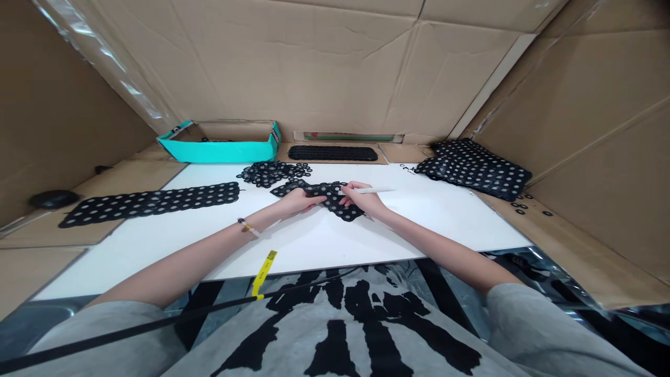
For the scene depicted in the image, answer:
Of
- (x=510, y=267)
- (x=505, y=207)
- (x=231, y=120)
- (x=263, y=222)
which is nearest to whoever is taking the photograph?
(x=263, y=222)

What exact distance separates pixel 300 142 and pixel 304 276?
591mm

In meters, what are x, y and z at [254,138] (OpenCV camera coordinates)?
(-0.320, -0.235, 0.622)

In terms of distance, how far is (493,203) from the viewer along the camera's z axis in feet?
1.56

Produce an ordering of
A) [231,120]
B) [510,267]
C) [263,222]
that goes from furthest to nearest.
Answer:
1. [510,267]
2. [231,120]
3. [263,222]

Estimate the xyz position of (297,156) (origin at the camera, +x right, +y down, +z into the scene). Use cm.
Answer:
(-15.0, -13.6, 58.1)

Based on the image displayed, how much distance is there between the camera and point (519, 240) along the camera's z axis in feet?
1.24

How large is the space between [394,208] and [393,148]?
40.3cm

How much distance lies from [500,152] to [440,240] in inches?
22.32

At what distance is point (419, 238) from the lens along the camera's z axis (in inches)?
12.42

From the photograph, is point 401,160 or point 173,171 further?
point 401,160

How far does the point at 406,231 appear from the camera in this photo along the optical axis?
1.055 ft

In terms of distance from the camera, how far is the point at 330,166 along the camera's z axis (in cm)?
57.2

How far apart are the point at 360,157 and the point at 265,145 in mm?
317

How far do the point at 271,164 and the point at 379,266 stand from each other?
0.47 meters

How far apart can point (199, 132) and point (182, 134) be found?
0.166ft

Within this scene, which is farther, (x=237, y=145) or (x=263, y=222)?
(x=237, y=145)

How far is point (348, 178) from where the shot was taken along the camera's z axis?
1.740 feet

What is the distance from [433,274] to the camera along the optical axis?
40.6 centimetres

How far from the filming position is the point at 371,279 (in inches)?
13.08

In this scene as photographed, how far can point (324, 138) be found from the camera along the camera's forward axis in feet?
2.47

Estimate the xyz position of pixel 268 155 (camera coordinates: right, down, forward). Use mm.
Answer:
(-221, -125, 515)

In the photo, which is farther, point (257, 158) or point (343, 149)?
point (343, 149)
